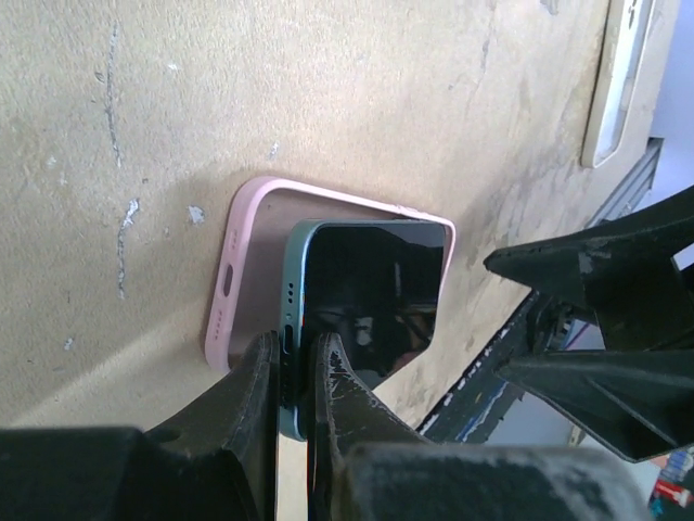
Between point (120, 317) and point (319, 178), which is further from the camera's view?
point (319, 178)

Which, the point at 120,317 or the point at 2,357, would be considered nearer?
the point at 2,357

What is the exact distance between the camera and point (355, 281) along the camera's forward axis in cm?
17.3

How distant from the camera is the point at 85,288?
0.419ft

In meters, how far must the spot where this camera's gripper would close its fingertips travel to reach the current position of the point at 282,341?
0.01

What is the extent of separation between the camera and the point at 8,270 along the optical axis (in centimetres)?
11.2

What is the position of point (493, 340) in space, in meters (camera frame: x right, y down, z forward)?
(0.125, 0.068, 0.404)

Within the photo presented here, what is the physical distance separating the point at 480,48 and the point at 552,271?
0.12 meters

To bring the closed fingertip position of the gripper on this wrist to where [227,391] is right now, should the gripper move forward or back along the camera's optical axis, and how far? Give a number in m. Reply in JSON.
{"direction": "back", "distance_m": 0.054}

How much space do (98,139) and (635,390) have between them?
22.6 centimetres

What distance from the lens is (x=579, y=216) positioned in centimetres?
48.8

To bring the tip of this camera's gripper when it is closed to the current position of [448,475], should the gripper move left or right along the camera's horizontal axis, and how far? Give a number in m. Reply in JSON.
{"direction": "right", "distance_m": 0.022}

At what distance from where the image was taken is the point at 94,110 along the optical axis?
0.12 meters

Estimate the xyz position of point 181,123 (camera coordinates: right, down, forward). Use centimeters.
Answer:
(-4.9, -4.1, 13.6)

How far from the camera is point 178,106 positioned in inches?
5.25

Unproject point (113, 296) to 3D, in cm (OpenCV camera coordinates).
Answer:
(-7.0, 1.1, 13.5)

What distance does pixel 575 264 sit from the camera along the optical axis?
254 mm

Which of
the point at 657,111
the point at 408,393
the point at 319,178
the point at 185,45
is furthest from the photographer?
the point at 657,111

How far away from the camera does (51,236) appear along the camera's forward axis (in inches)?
4.62

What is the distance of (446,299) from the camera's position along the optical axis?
12.15 inches

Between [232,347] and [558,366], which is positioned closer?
[232,347]

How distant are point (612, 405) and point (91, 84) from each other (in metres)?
0.24

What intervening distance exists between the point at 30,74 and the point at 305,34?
88 millimetres

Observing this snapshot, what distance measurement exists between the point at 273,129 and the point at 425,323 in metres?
0.13

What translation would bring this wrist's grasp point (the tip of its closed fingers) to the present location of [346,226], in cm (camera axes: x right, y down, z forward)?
(1.5, -3.8, 1.3)

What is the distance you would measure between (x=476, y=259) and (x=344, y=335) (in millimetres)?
181

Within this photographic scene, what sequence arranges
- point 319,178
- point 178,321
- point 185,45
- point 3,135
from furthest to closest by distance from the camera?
point 319,178 > point 178,321 > point 185,45 > point 3,135
